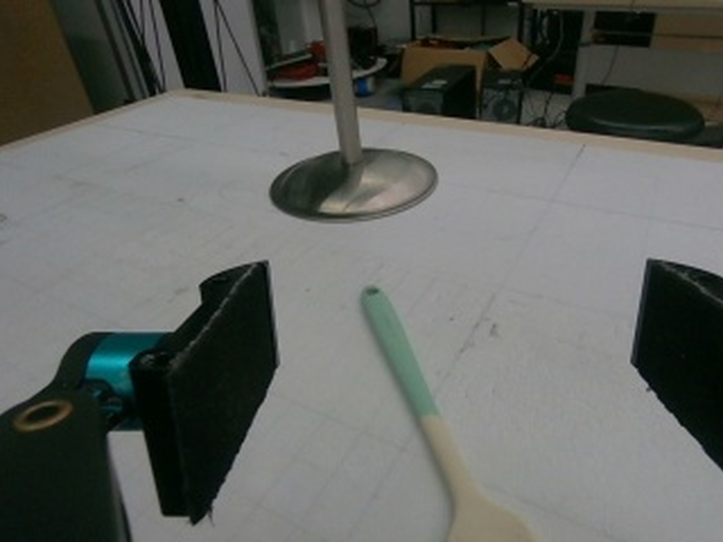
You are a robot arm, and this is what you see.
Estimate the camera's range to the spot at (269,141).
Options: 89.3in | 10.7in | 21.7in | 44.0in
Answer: 21.7in
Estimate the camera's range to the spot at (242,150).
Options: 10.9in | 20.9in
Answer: 20.9in
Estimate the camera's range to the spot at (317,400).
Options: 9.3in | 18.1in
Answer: 9.3in
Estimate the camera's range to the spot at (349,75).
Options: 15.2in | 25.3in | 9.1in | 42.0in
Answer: 15.2in
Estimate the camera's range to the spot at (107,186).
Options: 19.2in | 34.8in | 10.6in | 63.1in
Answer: 19.2in
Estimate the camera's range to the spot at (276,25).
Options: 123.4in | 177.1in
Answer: 123.4in
